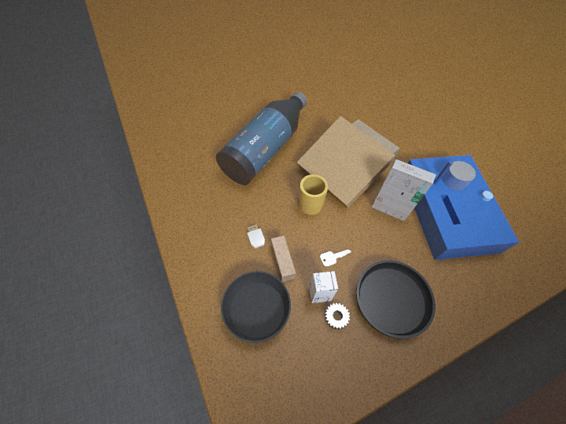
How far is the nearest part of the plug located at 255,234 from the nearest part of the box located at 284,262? 10 mm
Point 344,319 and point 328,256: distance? 88 mm
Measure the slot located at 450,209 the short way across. 10 mm
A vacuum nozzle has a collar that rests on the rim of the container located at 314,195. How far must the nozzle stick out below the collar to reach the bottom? 50 mm
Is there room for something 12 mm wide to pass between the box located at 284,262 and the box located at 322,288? yes
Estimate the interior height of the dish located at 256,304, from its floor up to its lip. 24 mm
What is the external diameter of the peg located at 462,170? 36 mm
